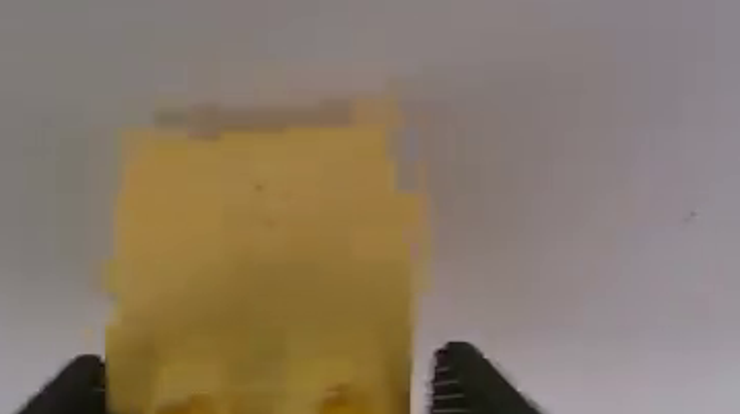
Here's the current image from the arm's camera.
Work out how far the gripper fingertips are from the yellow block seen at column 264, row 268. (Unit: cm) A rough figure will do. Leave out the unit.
2
